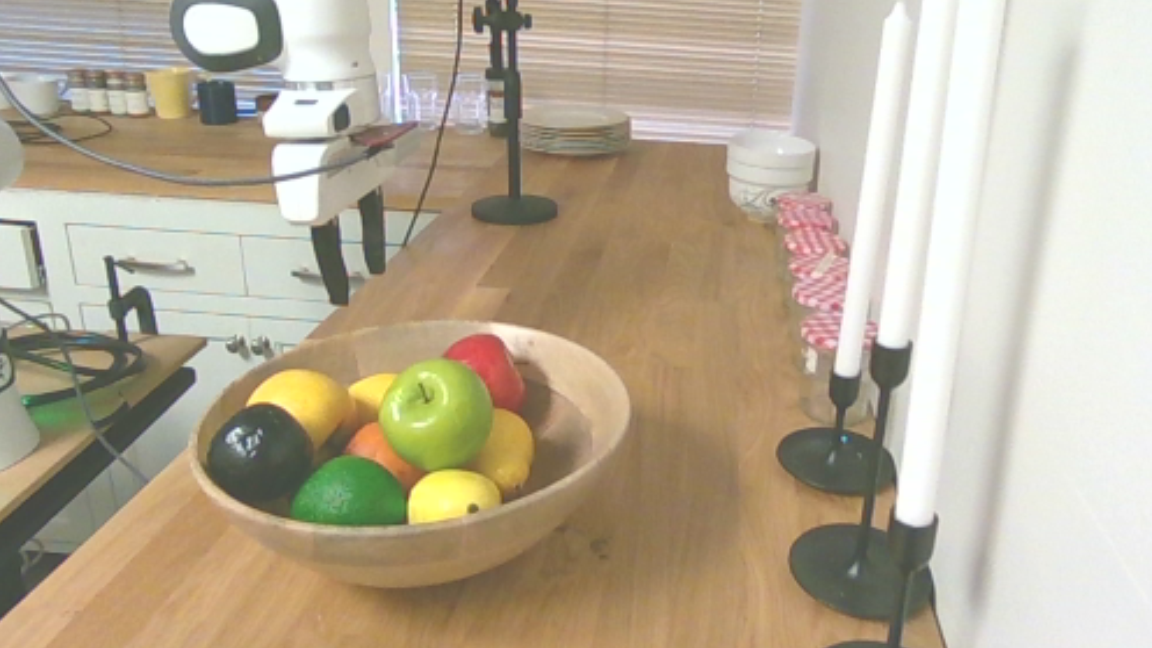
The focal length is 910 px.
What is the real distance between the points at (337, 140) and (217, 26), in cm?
14.2
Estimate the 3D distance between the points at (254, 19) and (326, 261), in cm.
22.9
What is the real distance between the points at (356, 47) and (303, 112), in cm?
8.4
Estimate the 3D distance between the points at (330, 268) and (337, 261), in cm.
1.2
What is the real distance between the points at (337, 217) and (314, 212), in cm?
5.6
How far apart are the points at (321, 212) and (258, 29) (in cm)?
17.1
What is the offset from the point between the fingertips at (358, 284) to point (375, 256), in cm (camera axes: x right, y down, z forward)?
0.7, -2.8, 3.2
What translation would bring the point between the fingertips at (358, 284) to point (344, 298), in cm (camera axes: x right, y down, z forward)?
0.1, 1.2, -4.7
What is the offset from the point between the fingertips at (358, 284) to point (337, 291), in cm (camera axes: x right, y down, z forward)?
-0.4, 0.5, -5.0
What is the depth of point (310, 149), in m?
0.80
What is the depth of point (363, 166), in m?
0.91
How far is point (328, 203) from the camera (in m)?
0.83
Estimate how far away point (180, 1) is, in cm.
80.6
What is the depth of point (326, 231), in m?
0.86
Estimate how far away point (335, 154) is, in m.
0.85
